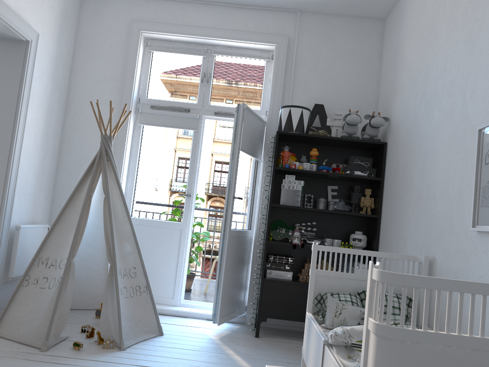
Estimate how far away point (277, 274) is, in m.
3.56
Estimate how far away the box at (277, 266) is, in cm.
359.6
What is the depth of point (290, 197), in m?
3.50
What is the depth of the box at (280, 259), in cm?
360.2
